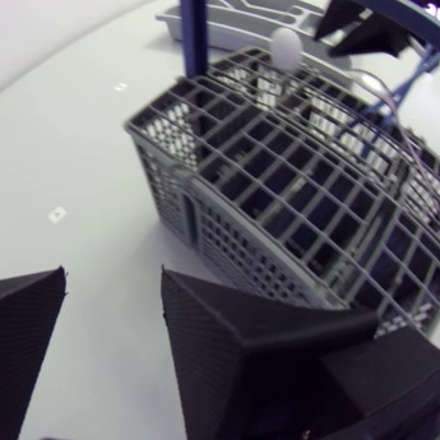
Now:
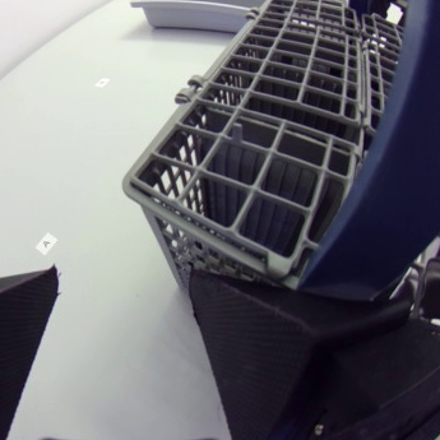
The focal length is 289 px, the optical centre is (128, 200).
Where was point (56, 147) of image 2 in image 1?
[75, 138]
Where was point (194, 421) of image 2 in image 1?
[144, 364]
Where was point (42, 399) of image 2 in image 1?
hidden
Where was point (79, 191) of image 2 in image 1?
[88, 177]
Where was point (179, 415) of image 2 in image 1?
[134, 357]
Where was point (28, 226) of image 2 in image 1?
[44, 199]
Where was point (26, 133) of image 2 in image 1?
[51, 122]
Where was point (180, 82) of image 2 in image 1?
hidden
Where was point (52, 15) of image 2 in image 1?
[87, 15]
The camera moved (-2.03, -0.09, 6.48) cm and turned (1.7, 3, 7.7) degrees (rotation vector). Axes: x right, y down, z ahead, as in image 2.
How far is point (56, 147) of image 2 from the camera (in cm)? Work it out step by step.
Same point in image 1: (75, 138)
Lens distortion: small
Corrected for the turn = (75, 138) rotated by (-1.7, -3, -7.7) degrees = (52, 155)
Shift in y = 155 - 147 = 8 px, too small to triangulate
Depth by eye ≈ 31.3 cm
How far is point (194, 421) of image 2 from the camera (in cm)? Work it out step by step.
Same point in image 1: (144, 364)
Lens distortion: too large to triangulate
Depth by eye ≈ 13.6 cm
